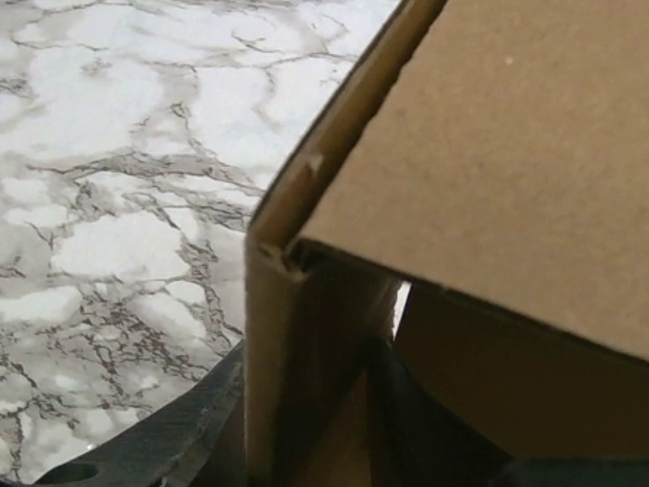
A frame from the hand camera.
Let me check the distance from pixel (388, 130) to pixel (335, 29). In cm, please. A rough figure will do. 32 centimetres
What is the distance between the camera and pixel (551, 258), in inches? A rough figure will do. 3 inches
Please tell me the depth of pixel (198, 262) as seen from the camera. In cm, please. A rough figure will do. 28 centimetres
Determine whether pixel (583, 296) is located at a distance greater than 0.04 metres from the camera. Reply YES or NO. YES
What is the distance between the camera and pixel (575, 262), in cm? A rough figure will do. 8 centimetres
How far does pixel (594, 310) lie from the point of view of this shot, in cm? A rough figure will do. 8 centimetres
